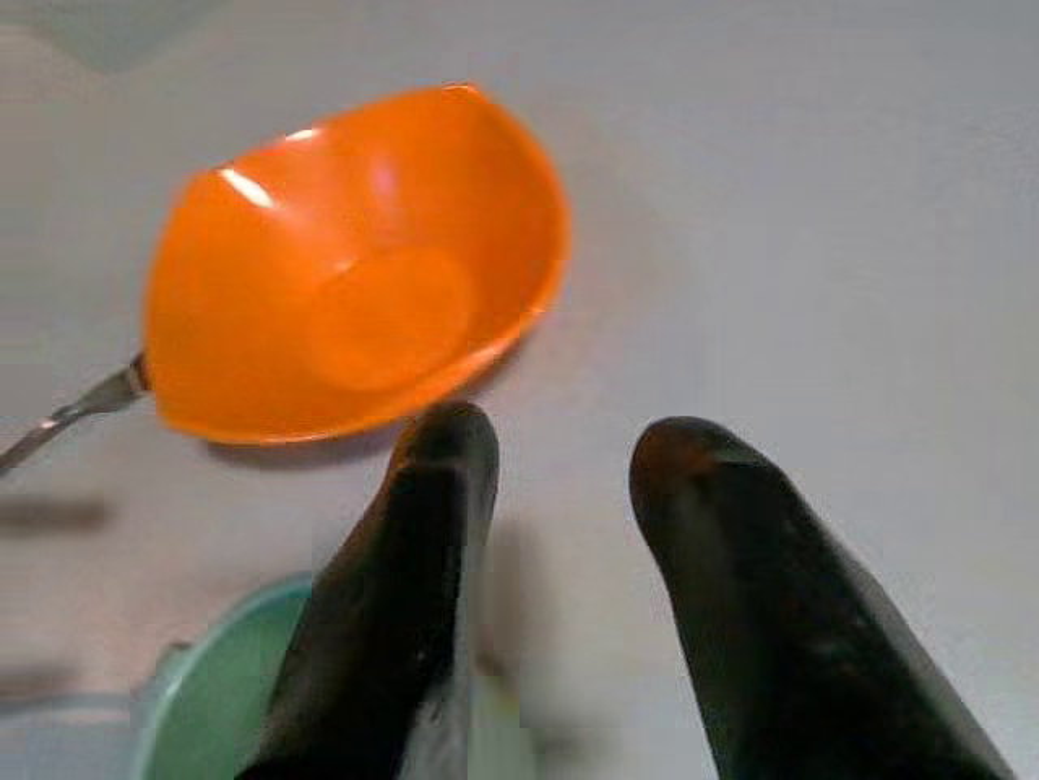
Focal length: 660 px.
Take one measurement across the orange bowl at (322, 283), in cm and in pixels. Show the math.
Actual span ≈ 18.9 cm
Edges: (147, 354), (561, 188)
Span in pixels = √((561 − 147)² + (354 − 188)²) = 446 px
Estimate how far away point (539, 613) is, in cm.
22.2
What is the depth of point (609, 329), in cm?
28.3
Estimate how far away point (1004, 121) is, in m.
0.305
